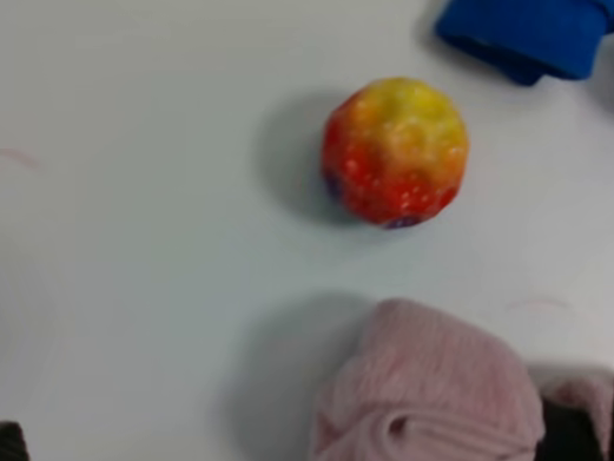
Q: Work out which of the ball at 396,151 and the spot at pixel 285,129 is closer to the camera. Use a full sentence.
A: Of the two, the ball at 396,151 and the spot at pixel 285,129, the one nearest the camera is the ball at 396,151.
